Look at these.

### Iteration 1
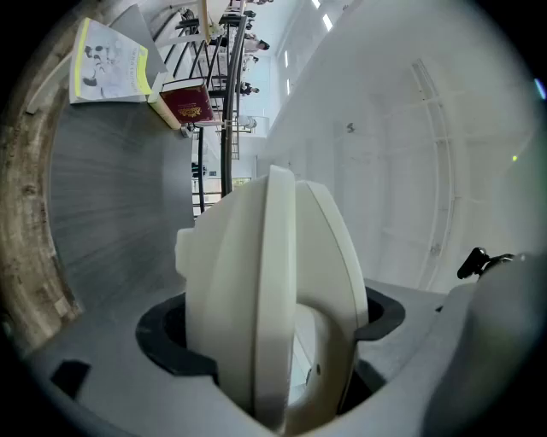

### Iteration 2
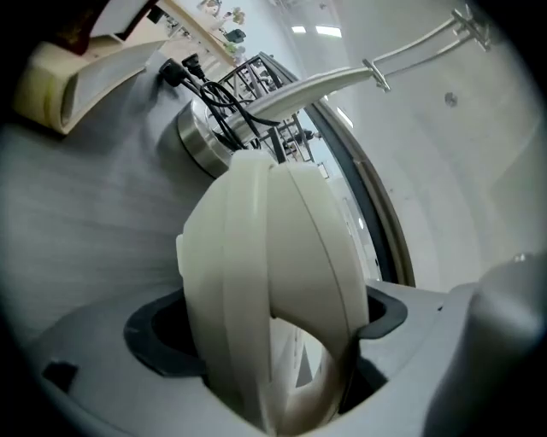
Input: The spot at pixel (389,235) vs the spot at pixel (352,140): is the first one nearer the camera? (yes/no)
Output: yes
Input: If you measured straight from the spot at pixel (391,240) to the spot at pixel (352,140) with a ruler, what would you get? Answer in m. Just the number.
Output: 0.29
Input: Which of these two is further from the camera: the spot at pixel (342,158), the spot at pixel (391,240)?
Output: spot at pixel (342,158)
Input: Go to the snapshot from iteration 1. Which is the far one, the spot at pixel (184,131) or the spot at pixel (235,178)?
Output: spot at pixel (235,178)
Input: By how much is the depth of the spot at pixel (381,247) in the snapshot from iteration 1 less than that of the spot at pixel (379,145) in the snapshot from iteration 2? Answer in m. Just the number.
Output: 0.51
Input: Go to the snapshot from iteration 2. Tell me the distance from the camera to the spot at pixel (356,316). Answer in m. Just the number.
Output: 0.09
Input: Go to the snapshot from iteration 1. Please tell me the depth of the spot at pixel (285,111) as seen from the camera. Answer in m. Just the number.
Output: 3.23
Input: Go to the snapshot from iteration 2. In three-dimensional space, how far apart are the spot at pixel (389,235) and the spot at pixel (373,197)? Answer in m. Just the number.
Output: 0.10
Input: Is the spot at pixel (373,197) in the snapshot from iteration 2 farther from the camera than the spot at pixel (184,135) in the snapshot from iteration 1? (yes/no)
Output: no
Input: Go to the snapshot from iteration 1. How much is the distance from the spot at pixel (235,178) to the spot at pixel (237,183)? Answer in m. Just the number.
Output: 0.32
